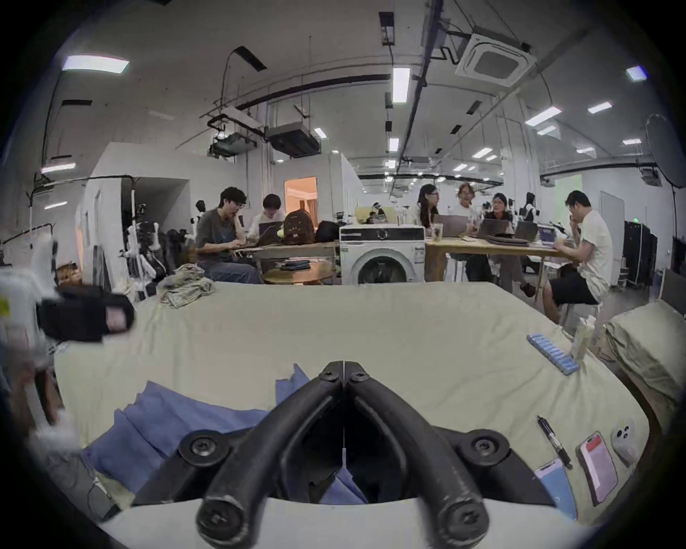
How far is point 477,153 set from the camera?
5323 millimetres

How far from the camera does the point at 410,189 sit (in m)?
7.074

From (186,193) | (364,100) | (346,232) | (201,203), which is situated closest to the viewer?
(346,232)

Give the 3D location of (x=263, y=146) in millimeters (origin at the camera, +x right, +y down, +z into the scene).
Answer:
(-2500, -4054, 5300)

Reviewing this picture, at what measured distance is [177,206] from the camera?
3.946 metres

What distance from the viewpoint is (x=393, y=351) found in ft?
1.594

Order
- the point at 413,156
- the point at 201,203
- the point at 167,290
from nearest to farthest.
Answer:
1. the point at 167,290
2. the point at 201,203
3. the point at 413,156

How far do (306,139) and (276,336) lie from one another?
576.3 cm

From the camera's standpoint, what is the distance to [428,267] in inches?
53.20

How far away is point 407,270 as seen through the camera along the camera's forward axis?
1.359 meters

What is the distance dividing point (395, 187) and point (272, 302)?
24.933 ft

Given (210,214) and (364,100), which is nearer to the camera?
(210,214)

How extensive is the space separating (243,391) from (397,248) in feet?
3.963

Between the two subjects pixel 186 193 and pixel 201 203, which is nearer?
pixel 201 203

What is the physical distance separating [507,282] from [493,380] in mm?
2021

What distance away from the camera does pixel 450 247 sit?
122.6 cm

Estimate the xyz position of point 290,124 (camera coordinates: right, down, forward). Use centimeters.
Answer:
(-135.1, -387.1, 418.5)

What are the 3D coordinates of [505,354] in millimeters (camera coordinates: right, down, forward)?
(423, 207, 391)

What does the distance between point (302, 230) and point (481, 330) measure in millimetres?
1310

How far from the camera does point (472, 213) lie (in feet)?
6.240

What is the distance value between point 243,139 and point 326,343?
20.273ft

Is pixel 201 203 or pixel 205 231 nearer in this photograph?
pixel 205 231

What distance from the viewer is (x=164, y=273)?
226.8 cm
